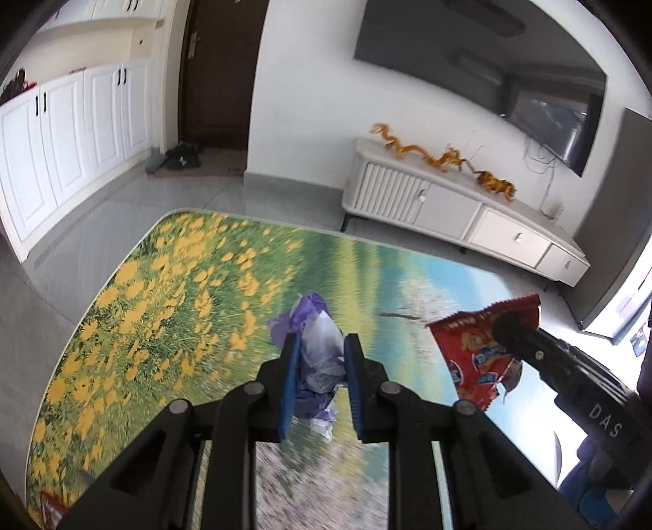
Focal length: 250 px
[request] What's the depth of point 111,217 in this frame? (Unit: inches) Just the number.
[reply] 40.8
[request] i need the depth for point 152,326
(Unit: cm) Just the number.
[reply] 20.5
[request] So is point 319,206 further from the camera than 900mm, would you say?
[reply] yep
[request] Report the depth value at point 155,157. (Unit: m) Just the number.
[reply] 1.561
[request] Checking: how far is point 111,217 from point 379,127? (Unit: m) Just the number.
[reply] 1.519
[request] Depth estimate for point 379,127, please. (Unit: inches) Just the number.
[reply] 37.8
